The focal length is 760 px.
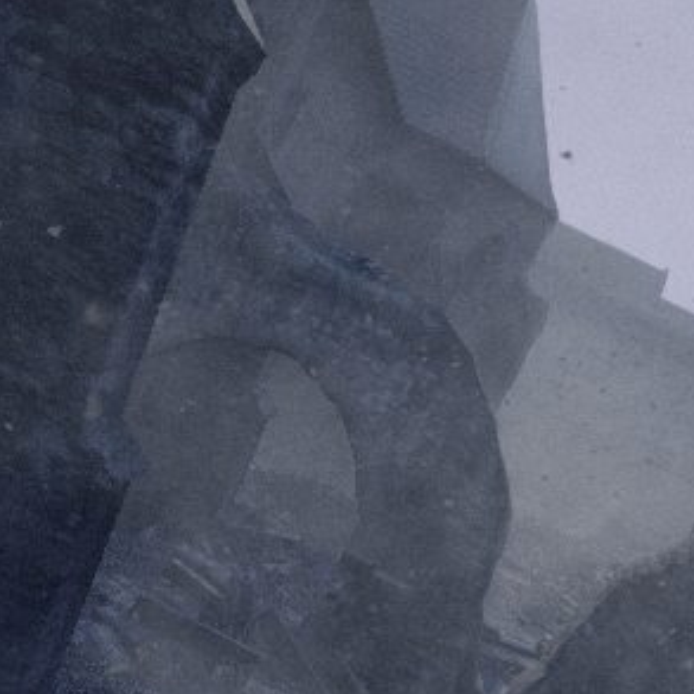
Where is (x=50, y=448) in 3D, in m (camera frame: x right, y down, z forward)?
(-1.82, 0.66, 4.84)

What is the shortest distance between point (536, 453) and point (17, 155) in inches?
1134

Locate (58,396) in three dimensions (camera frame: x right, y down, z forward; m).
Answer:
(-1.76, 0.34, 4.82)

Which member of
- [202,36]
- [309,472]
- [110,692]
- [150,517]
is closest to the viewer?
[202,36]

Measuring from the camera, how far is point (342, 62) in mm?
12477

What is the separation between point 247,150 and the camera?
29.3 ft

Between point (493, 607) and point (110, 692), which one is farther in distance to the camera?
point (493, 607)

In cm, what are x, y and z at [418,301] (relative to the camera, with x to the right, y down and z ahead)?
(70, -39, 735)

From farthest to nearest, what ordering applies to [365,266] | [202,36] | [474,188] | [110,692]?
1. [474,188]
2. [365,266]
3. [110,692]
4. [202,36]

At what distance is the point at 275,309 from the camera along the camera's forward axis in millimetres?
7490

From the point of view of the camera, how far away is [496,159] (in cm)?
1762

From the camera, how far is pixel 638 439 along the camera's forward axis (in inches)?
1220

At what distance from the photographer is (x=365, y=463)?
7.22m

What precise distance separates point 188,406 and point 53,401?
14.3ft

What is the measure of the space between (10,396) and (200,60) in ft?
7.54

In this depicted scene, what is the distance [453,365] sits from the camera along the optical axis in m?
7.08

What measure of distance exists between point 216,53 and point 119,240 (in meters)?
1.20

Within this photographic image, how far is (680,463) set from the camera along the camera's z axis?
101 ft

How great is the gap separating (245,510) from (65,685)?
17.8ft

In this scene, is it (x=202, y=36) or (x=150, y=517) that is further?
(x=150, y=517)

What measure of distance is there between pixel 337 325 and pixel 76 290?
2.99 meters

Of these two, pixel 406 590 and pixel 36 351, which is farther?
pixel 406 590

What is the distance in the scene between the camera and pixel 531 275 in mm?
36536
